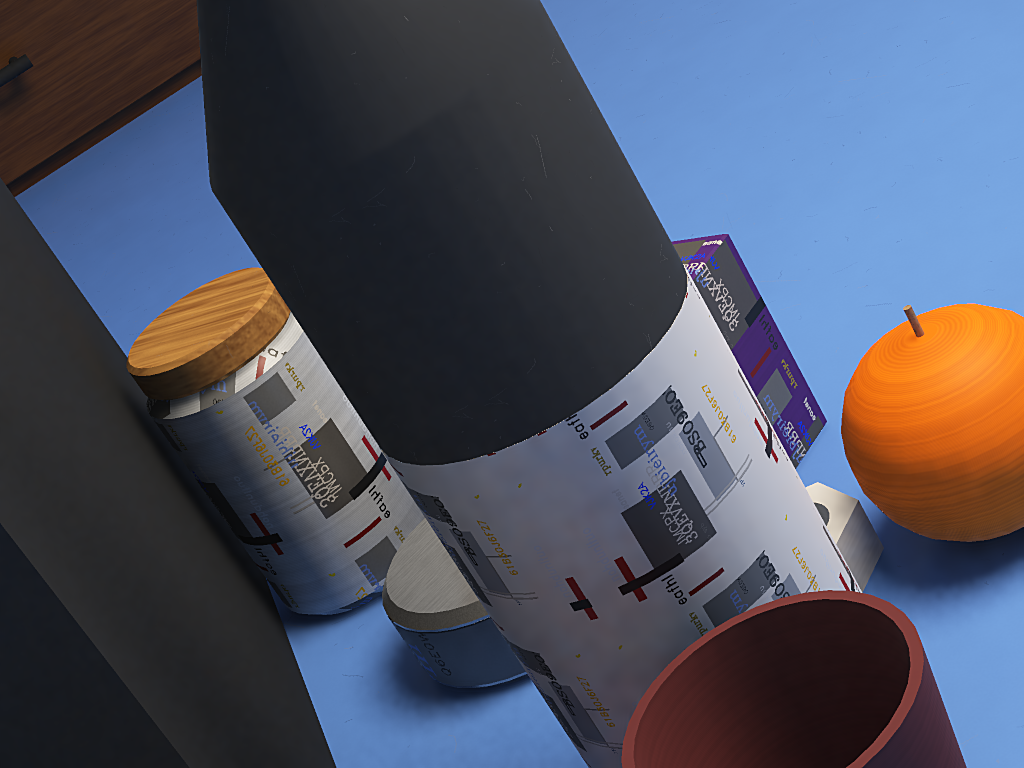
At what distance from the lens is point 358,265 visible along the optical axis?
1.437 ft

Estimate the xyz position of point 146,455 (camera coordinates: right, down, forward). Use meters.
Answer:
(-0.129, 0.025, 0.704)

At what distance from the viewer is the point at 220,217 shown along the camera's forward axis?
4.136ft

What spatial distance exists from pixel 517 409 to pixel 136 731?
0.367 ft

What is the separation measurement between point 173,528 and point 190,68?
3.262 ft

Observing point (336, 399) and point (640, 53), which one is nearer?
point (336, 399)

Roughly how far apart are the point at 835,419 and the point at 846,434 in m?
0.108

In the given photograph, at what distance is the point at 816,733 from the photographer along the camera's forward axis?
18.84 inches

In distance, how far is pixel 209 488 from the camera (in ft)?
2.438

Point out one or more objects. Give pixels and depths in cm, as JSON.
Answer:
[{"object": "jar", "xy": [274, 442], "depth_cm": 72.3}]

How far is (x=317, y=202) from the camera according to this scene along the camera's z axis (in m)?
0.431

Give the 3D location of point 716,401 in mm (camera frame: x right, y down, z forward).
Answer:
(49, 4, 477)

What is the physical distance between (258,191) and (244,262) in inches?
28.94

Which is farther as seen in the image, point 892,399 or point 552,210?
point 892,399

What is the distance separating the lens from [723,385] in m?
0.481

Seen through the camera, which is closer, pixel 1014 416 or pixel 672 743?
pixel 672 743

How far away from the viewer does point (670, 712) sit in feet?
1.523

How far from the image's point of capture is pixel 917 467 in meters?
0.572
